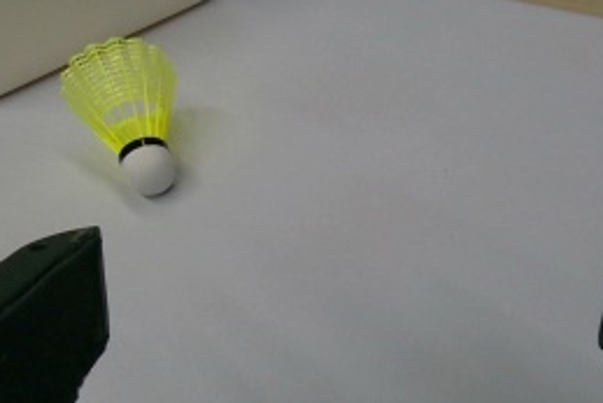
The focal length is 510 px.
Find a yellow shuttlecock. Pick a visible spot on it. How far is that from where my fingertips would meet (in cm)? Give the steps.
Where the fingertips would meet: at (342, 234), depth ~ 11.2 cm
Yellow shuttlecock: at (119, 75), depth ~ 26.8 cm
Forward = object depth - fingertip depth = 26.8 - 11.2 = 15.6 cm
Right of the fingertips ~ -10.6 cm
Down from the fingertips ~ -7.5 cm
Straight-line distance = sqrt(forward**2 + right**2 + down**2) = sqrt(15.6**2 + (-10.6)**2 + (-7.5)**2) = 20.3 cm
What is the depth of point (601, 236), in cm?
21.0
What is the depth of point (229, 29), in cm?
40.5
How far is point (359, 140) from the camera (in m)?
0.278
